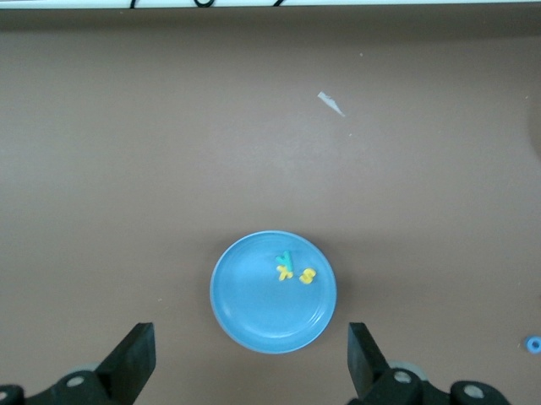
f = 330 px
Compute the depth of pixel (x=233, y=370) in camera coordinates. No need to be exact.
approx. 550 mm
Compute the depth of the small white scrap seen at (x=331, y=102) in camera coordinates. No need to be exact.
approx. 515 mm
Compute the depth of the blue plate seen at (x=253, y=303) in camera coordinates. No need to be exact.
approx. 532 mm
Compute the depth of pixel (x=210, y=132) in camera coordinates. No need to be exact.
approx. 531 mm
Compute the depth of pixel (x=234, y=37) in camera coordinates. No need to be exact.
approx. 520 mm
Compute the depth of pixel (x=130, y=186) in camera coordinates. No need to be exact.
approx. 546 mm
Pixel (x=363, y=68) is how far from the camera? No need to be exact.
approx. 509 mm
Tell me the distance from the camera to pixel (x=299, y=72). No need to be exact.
approx. 516 mm
